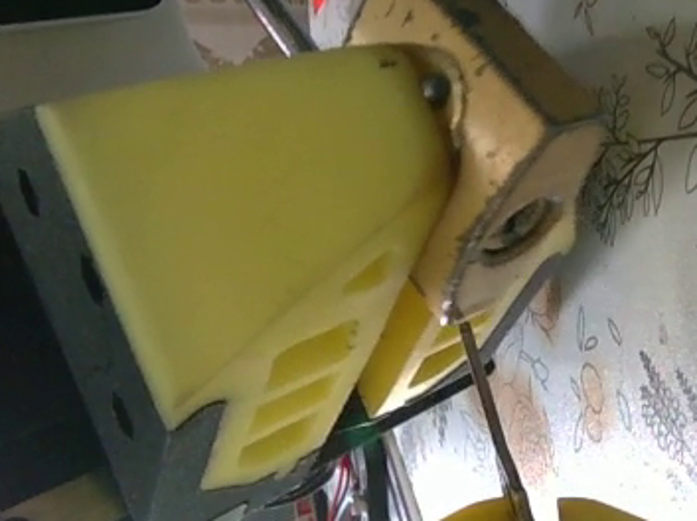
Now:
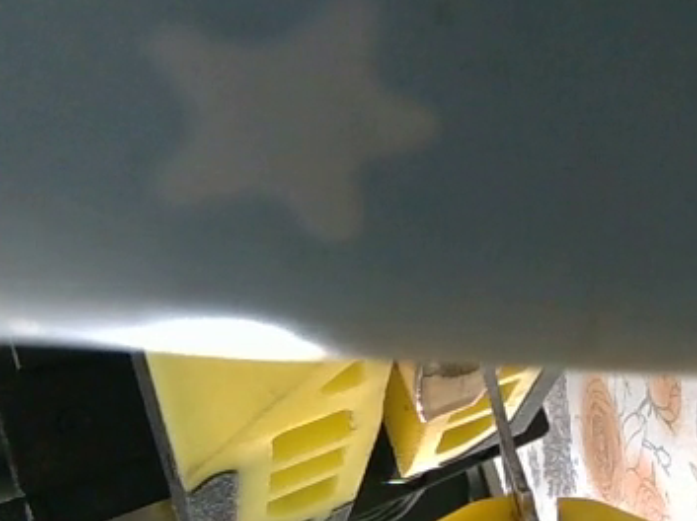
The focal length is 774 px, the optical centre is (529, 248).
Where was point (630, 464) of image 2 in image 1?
[507, 379]
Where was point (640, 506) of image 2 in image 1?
[516, 425]
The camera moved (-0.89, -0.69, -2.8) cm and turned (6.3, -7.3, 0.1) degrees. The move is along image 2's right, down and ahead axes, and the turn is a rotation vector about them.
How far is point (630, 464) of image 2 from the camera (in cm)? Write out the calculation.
In image 1: (507, 379)
Lens distortion: small
Without the rotation = (507, 379) rotated by (-6.3, 7.3, -0.1) degrees = (607, 469)
Disparity in x = 607 - 630 = -23 px
Pixels from centre = 607 - 529 = 78 px
Depth = (focal length * move right - pixels from centre * move ahead) / disparity = (774 * (-0.89) - 78 * (-2.8)) / (-23) = (-688.86 - (-218.4)) / (-23) = -470.46 / (-23) = 20.5 cm
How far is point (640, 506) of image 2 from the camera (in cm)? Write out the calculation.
In image 1: (516, 425)
Lens distortion: small
Without the rotation = (516, 425) rotated by (-6.3, 7.3, -0.1) degrees = (617, 519)
Disparity in x = 617 - 640 = -23 px
Pixels from centre = 617 - 529 = 88 px
Depth = (focal length * move right - pixels from centre * move ahead) / disparity = (774 * (-0.89) - 88 * (-2.8)) / (-23) = (-688.86 - (-246.4)) / (-23) = -442.46 / (-23) = 19.2 cm
